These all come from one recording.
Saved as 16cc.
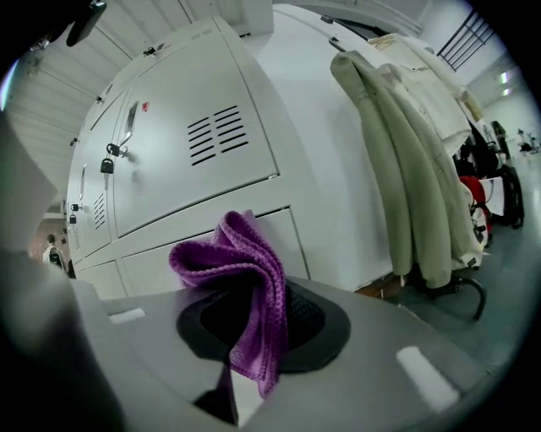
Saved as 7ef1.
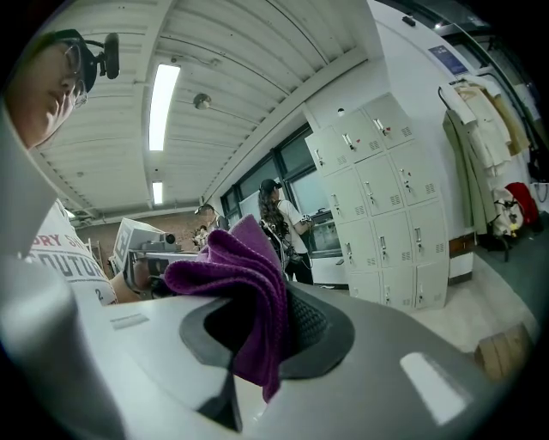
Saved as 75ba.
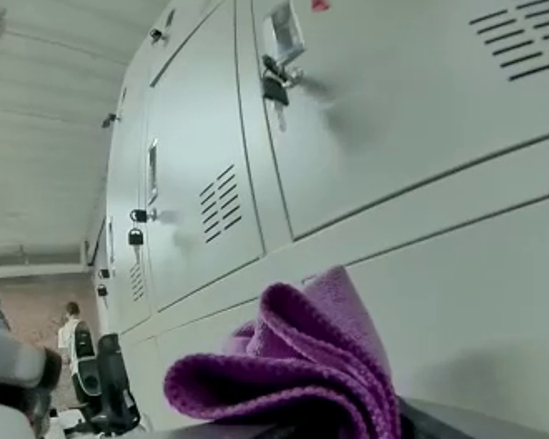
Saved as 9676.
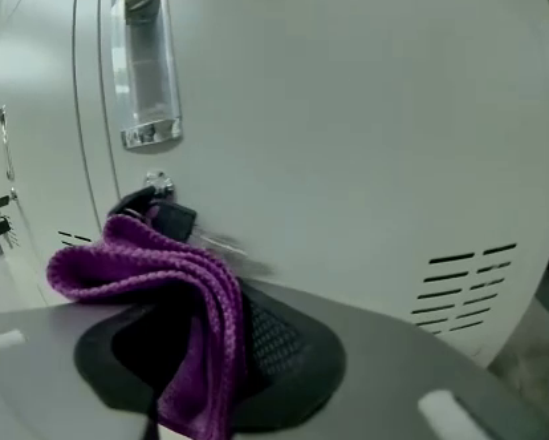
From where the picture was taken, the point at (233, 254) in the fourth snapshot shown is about 10.7cm away.
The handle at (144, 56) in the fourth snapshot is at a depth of 6.7cm.
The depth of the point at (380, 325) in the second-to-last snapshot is 13.5cm.
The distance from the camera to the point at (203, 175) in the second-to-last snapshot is 31.0cm.
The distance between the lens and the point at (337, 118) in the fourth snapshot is 7.5cm.
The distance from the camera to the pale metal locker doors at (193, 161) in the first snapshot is 12.4cm.
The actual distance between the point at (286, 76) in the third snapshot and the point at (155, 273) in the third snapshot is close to 32.7cm.
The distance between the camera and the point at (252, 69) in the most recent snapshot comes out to 7.0cm.
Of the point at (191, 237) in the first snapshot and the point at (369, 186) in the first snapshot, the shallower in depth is the point at (191, 237) in the first snapshot.
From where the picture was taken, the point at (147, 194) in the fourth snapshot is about 9.2cm away.
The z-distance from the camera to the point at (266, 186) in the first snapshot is 11.8cm.
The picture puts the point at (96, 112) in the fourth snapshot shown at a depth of 8.1cm.
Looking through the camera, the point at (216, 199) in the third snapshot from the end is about 404.5cm away.
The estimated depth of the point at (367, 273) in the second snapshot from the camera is 96.2cm.
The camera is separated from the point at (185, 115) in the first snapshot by 12.7cm.
